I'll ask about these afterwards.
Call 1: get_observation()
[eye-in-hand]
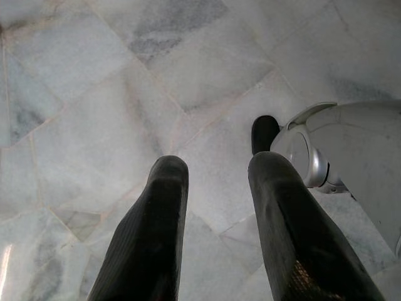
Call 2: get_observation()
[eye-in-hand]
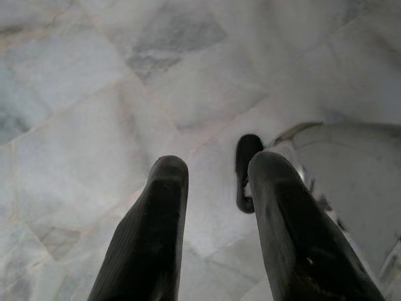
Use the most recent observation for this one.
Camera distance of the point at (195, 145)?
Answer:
64.5 centimeters.
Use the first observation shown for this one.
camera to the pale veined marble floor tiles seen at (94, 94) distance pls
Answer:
65.9 centimeters.
